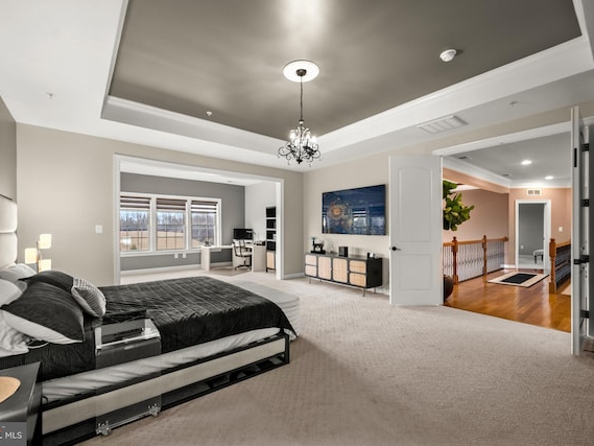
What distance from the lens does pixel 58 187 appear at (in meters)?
4.05

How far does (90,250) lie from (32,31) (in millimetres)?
3064

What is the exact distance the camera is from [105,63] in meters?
2.51

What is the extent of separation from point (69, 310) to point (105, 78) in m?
2.14

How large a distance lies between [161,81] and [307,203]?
4444 mm

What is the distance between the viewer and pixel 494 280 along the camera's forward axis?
688cm

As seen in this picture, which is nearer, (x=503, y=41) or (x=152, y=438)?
(x=152, y=438)

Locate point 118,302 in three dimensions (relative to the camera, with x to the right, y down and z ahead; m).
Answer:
(-1.72, 0.76, 2.80)

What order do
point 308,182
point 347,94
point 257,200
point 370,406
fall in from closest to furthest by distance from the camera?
1. point 370,406
2. point 347,94
3. point 308,182
4. point 257,200

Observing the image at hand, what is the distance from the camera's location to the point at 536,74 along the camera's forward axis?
3.04m

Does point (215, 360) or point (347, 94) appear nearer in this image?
point (215, 360)

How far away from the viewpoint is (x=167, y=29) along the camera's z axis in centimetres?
246

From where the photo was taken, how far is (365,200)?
228 inches

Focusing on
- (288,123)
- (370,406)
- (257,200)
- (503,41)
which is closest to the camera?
(370,406)

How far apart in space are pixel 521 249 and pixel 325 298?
10.9 meters

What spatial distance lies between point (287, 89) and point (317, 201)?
359 cm

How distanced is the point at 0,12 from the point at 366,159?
5.15 metres

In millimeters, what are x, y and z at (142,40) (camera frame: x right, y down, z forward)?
(-1371, -1615, 2589)

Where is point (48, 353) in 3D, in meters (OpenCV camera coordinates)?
(-1.50, 0.79, 1.75)

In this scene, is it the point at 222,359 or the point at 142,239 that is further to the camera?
the point at 142,239

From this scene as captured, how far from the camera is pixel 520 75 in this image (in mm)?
3139

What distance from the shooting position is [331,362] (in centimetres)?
278

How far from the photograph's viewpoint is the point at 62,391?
1778mm
